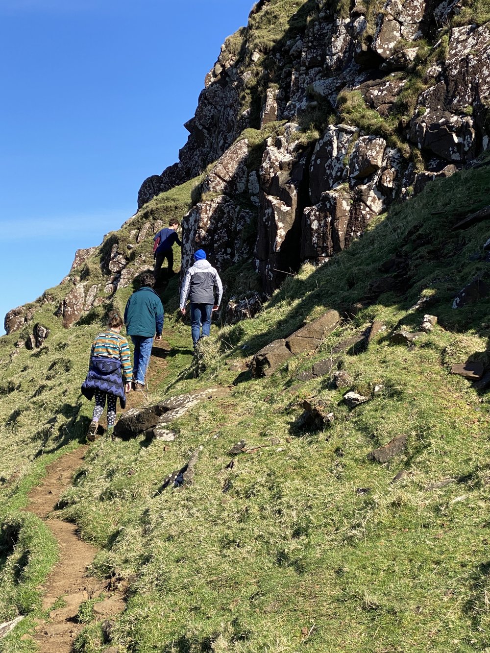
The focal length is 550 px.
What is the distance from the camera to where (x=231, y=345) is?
13.4 metres

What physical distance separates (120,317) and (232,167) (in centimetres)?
1550

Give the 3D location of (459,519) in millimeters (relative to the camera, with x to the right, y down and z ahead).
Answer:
(1988, 1781, 5051)

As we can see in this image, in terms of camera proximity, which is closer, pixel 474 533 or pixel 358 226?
pixel 474 533

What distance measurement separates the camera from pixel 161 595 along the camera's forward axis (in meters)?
5.53

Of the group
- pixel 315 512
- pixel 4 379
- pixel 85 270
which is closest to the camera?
pixel 315 512

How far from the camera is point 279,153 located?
22.0 meters

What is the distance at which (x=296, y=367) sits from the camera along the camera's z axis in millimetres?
10227

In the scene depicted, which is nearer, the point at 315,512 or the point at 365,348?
the point at 315,512

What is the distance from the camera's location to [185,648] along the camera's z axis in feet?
15.5

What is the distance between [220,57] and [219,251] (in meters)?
24.4

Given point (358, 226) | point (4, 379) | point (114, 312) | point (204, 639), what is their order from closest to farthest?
point (204, 639)
point (114, 312)
point (358, 226)
point (4, 379)

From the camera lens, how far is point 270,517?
6.24 metres

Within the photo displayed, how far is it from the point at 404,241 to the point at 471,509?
874 centimetres

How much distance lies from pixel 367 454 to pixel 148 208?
29904 mm

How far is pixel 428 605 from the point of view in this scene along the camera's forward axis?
4133mm

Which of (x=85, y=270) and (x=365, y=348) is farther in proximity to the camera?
(x=85, y=270)

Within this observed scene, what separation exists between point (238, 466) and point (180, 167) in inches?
1781

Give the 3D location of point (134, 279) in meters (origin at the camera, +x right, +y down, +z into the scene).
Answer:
(-5.66, -2.38, 27.86)

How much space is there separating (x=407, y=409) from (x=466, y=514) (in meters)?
2.13

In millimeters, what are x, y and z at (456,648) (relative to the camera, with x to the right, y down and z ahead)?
(1435, 2180, 3697)

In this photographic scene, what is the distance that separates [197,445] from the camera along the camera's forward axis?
8.90 metres

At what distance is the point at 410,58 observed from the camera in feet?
66.5
